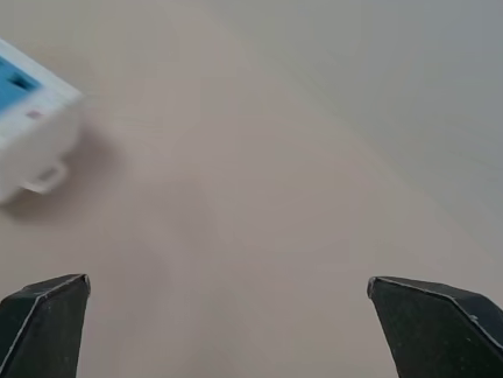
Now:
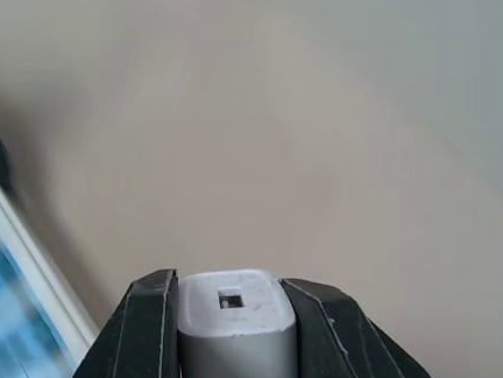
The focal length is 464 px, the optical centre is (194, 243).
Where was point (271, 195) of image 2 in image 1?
[150, 118]
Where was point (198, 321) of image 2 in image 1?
moved
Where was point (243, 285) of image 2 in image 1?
moved
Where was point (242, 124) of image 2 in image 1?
[120, 61]
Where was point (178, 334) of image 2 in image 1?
on the gripper
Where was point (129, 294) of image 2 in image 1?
on the gripper
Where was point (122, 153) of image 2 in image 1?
out of view
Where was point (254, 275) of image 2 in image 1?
moved
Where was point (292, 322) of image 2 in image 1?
on the gripper
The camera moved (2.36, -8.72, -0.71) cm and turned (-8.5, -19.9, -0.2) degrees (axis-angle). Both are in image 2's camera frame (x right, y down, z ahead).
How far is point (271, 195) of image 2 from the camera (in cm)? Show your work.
Same point in image 1: (150, 118)
Lens distortion: small
With the camera's turn undone = (150, 118) rotated by (8.5, 19.9, 0.2) degrees = (317, 35)
Parallax in y = 35 - 195 = -160 px
Pixels from centre = 35 - 243 = -208 px
Depth = (focal length * move down - pixels from centre * move ahead) / parallax = (464 * (-8.72) - (-208) * (-0.71)) / (-160) = (-4046.08 - 147.68) / (-160) = -4193.76 / (-160) = 26.2 cm
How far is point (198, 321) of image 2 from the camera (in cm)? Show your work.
Same point in image 1: it moved, so can't triangulate
Depth by eye ~ 8.5 cm
